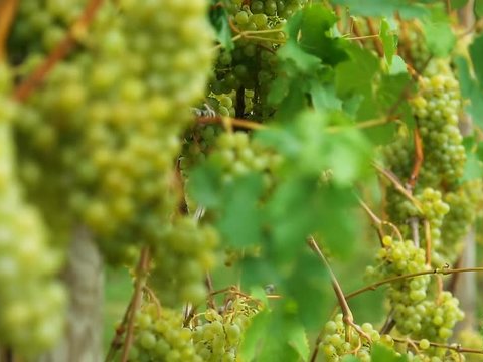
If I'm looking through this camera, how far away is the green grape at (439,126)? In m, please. 1.802 meters
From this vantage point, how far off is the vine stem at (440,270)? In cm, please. 157.0 centimeters
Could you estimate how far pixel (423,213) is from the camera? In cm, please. 174.8 centimeters
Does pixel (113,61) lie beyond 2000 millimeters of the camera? no
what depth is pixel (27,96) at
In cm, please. 107.7 centimeters
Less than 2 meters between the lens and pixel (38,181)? yes
